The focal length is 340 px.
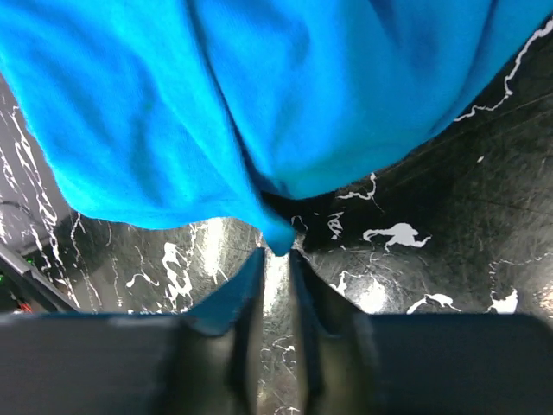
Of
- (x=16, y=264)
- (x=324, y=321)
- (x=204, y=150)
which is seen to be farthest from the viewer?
(x=16, y=264)

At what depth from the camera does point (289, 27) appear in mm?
70

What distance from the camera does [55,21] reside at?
8.7 centimetres

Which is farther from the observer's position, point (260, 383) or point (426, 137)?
point (260, 383)

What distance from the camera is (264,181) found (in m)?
0.098

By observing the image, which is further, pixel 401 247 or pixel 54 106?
pixel 401 247

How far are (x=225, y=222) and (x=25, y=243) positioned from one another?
1.068 feet

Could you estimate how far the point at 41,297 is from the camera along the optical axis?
16.75 inches

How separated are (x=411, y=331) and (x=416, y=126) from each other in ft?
0.197

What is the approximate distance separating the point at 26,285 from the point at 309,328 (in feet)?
1.657

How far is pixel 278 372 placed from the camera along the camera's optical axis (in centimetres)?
21.2

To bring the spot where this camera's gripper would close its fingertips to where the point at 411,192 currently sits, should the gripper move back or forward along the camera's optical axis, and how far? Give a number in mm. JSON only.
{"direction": "back", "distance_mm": 35}

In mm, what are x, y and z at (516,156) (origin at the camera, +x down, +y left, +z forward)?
(-15, -66, 94)

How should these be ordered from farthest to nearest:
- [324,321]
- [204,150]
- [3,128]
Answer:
[3,128], [204,150], [324,321]

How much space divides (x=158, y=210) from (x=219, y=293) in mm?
41

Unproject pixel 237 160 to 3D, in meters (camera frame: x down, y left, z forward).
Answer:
(-0.014, 0.012, 0.091)

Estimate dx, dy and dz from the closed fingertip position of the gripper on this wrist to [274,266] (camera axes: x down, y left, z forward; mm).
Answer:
(8, 1, 20)

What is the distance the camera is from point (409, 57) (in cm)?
7.5

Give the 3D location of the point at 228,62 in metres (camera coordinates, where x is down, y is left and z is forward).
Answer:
(-0.034, 0.012, 0.078)

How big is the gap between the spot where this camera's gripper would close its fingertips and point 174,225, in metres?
0.045

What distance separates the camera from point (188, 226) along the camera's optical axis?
0.191 metres

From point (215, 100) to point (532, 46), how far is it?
7.9cm

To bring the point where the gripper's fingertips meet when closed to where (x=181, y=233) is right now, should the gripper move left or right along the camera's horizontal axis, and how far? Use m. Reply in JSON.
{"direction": "left", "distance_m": 0.056}

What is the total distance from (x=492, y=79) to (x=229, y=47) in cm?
6.9

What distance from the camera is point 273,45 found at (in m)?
0.073

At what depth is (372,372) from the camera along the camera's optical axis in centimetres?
3.2

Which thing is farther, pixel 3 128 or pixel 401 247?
pixel 3 128
